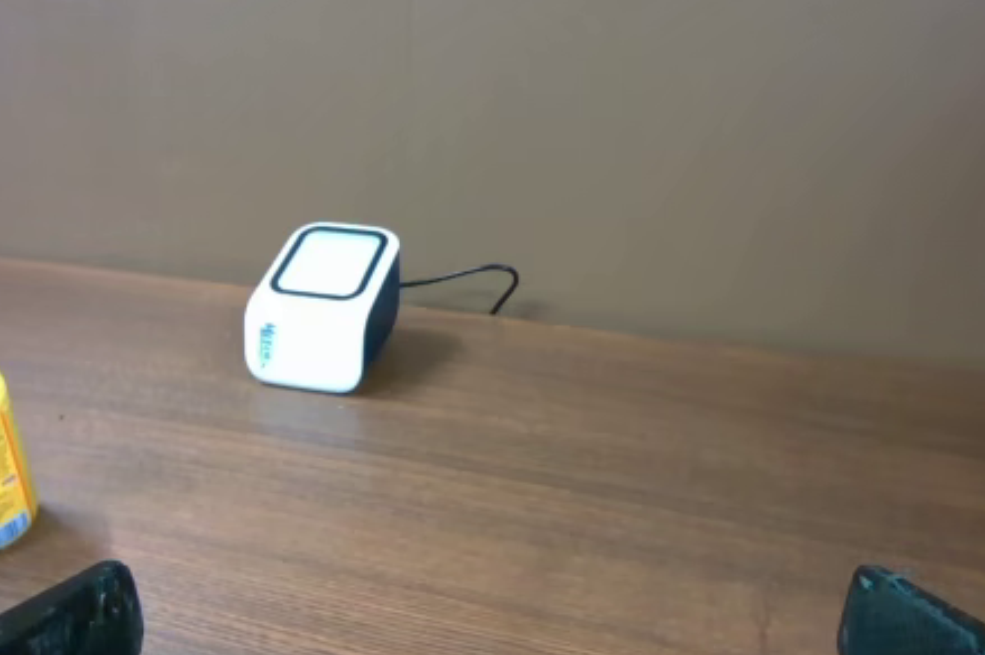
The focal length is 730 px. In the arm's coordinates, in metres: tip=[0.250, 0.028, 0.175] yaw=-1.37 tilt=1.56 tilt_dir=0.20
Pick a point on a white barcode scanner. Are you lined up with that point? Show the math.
White barcode scanner: at (321, 312)
Where the gripper would land if lowered straight down: below the picture
Gap right in the picture ≈ -0.115 m
Gap up in the picture ≈ 0.392 m
Picture right, in the arm's axes = (cos(yaw), sin(yaw)) = (cos(-1.37), sin(-1.37)) = (0.199, -0.980)
Picture up, in the arm's axes = (-sin(yaw), cos(yaw)) = (0.980, 0.199)
Move = gap right × picture right + gap up × picture up = -0.115 × (0.199, -0.980) + 0.392 × (0.980, 0.199) = (0.361, 0.191) m
Target = tip + move = (0.250, 0.028) + (0.361, 0.191) = (0.611, 0.219) m
Distance to move = √(0.361² + 0.191²) = 0.408 m
Lined up (within 0.02 m)? 0.408 ≥ 0.02, so no
